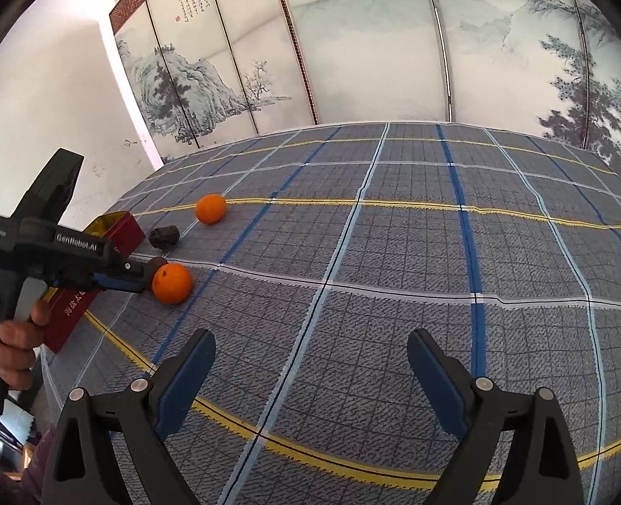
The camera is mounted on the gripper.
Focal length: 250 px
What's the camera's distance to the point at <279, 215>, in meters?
0.266 meters.
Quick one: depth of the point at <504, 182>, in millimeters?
227 millimeters.
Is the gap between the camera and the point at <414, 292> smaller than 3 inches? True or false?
False.
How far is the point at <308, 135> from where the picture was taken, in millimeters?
500 millimeters.
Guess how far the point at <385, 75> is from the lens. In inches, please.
26.1 inches.
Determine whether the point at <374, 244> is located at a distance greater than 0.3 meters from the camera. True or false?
False.
